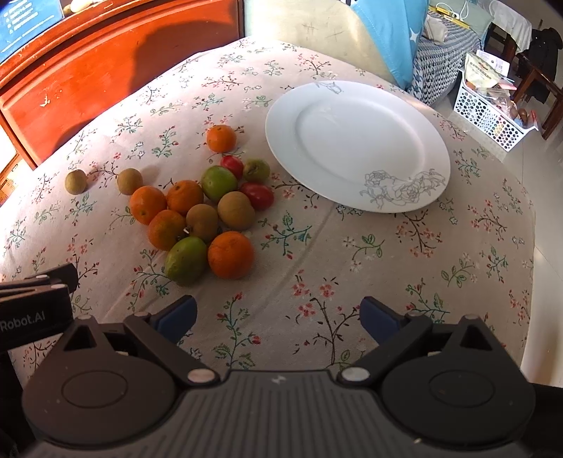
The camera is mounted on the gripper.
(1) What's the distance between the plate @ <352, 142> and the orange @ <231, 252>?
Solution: About 7.0 inches.
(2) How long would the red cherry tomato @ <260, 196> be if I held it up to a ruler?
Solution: About 1.0 inches.
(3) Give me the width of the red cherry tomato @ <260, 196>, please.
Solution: About 0.7 inches.
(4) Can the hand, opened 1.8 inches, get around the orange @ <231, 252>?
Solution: Yes.
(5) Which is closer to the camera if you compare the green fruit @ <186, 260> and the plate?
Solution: The green fruit.
